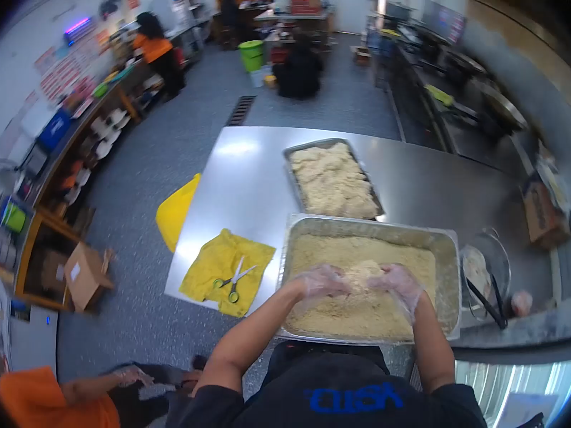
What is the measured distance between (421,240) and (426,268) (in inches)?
4.15

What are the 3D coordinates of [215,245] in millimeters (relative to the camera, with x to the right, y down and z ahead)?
(-236, 108, 716)

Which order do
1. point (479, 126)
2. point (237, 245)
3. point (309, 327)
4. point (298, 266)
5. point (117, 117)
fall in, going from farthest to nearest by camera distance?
point (117, 117) → point (479, 126) → point (237, 245) → point (298, 266) → point (309, 327)

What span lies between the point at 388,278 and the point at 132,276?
193.5 cm

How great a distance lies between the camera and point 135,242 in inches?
65.25

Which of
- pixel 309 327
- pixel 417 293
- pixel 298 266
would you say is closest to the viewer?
pixel 417 293

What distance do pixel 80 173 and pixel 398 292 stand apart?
2.942m

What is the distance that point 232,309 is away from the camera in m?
0.610

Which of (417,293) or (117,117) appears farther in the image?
(117,117)

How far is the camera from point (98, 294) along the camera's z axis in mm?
1417

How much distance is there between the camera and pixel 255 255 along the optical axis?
0.686 meters

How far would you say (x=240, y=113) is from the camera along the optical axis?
2281 millimetres

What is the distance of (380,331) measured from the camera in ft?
1.626

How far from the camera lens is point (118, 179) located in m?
1.901

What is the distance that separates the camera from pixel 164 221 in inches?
45.18

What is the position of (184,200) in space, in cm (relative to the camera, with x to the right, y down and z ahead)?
(-60.4, -8.2, 121.7)

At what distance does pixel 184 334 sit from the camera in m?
1.298

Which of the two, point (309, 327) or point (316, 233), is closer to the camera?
point (309, 327)

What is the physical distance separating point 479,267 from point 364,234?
1.641 ft

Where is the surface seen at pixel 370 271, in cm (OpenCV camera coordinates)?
(18.9, 12.7, 44.9)

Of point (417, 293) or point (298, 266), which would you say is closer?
point (417, 293)

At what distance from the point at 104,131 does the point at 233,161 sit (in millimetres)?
2388

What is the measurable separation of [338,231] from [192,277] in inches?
19.57
